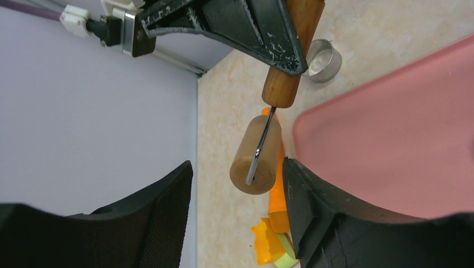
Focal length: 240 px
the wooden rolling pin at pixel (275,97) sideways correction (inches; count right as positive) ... 1.1
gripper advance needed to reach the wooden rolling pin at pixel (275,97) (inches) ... 2.8
